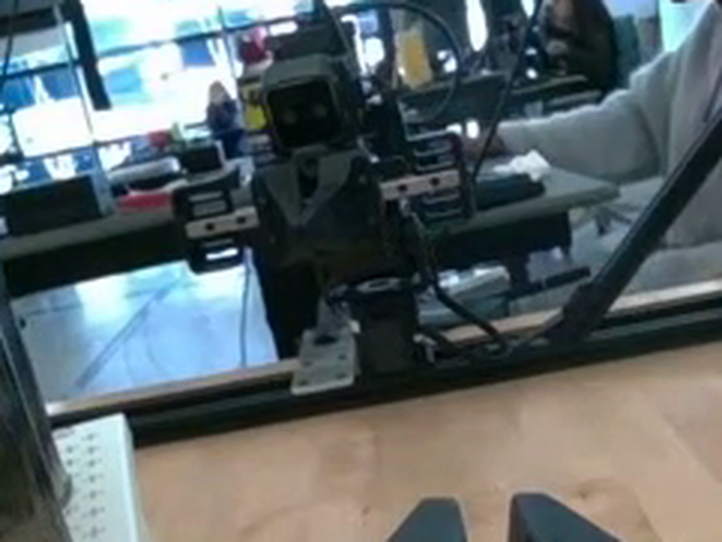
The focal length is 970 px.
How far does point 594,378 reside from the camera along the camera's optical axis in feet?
2.38

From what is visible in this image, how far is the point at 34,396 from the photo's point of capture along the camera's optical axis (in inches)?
9.57

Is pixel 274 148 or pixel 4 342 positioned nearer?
pixel 4 342

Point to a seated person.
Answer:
[705, 64]

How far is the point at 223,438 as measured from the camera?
0.76 meters

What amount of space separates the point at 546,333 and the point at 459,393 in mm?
86

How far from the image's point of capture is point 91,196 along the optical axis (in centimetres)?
118.4

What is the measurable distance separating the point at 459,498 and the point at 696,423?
6.41 inches

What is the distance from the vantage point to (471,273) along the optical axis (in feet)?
3.88

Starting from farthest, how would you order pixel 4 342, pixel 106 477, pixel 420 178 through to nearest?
1. pixel 420 178
2. pixel 106 477
3. pixel 4 342

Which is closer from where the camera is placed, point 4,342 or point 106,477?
point 4,342

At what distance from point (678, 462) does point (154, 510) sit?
343 millimetres

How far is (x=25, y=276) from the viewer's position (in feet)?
3.75

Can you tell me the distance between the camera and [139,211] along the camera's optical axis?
117.5 cm

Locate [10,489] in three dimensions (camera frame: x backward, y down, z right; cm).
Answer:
(-21.9, 5.0, -8.0)

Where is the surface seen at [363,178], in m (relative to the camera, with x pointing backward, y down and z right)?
(-0.600, -0.055, 0.002)

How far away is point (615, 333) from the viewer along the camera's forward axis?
766mm

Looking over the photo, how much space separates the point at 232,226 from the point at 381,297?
20.3 centimetres
